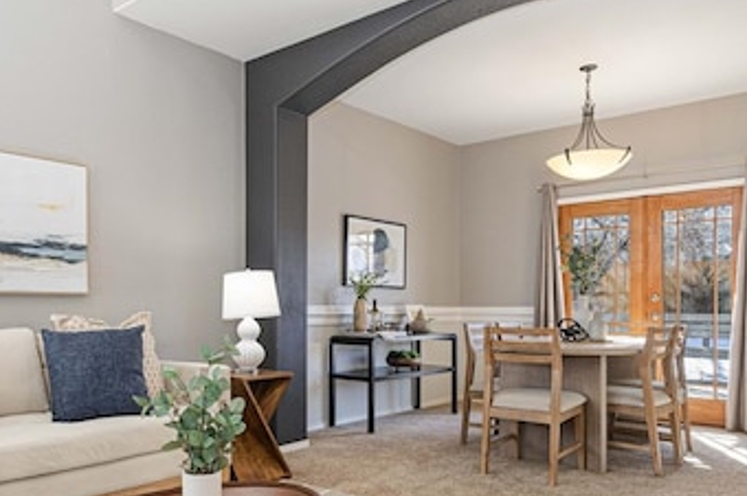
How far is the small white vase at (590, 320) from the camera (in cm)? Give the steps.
Endpoints: (593, 295), (593, 340)
True size ~ 28.6 cm
Size in the image = 340 - 295 = 45 px
Focal length ~ 670 px
Distance = focal length * true size / size in the image = 670 * 28.6 / 45 = 425.8 cm
